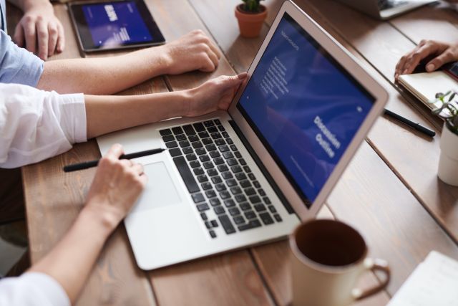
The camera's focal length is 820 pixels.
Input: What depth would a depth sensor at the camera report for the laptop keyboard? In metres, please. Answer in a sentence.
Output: Along the camera's viewing axis, the laptop keyboard is 1.20 m out.
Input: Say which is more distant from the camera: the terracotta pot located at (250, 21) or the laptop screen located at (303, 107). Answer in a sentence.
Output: Checking the terracotta pot located at (250, 21) against the laptop screen located at (303, 107), the farther from the camera turns out to be the terracotta pot.
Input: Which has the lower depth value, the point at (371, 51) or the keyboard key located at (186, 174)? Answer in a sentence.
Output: When the point at (371, 51) and the keyboard key located at (186, 174) are compared by distance to the camera, the closer is the keyboard key located at (186, 174).
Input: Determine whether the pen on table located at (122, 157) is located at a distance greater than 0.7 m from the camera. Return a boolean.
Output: true
